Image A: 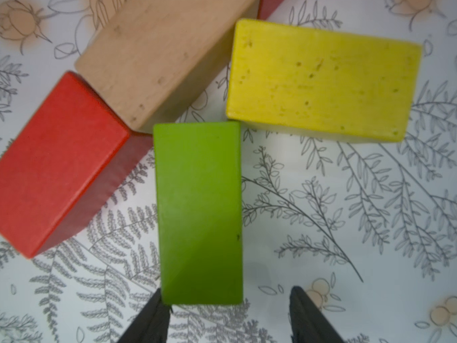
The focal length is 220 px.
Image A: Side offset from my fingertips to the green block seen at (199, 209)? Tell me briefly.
Approximately 0.010 meters to the left.
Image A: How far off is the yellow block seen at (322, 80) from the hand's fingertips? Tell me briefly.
Roughly 0.087 meters.
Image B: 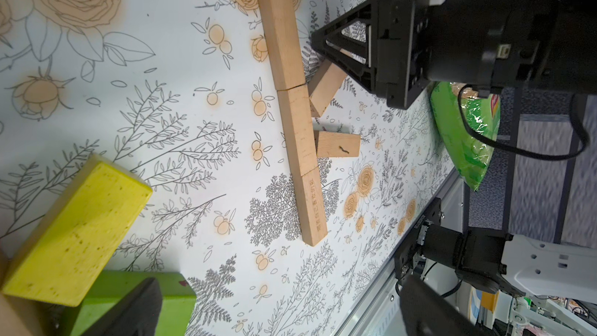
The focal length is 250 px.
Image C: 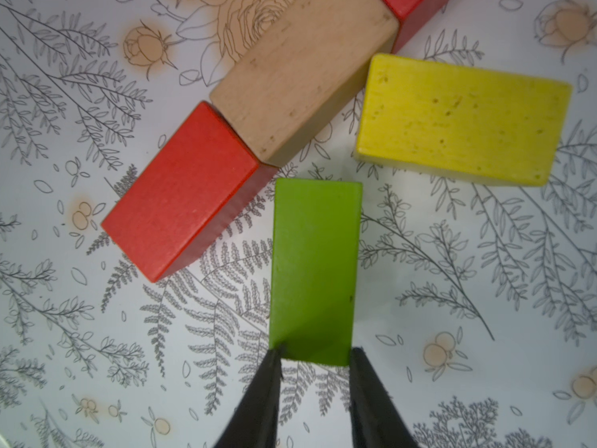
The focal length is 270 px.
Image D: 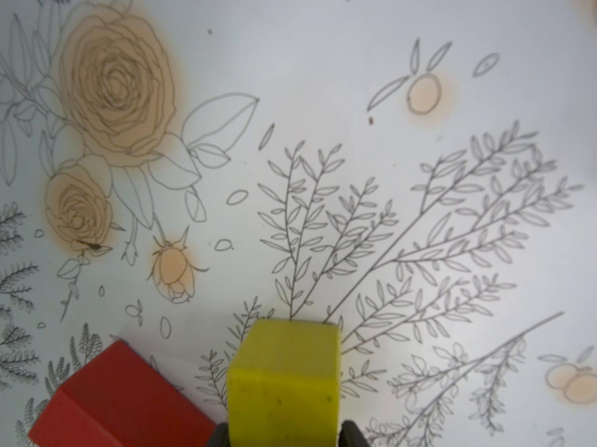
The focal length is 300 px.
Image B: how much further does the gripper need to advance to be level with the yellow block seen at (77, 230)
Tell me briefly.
0.021 meters or so.
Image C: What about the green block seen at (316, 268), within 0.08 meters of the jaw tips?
yes
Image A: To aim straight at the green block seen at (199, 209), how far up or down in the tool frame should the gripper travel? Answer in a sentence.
Moving 0.043 meters up aligns it.
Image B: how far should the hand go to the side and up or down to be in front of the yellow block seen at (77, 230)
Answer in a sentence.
Go 0.090 meters to the left and 0.007 meters up.
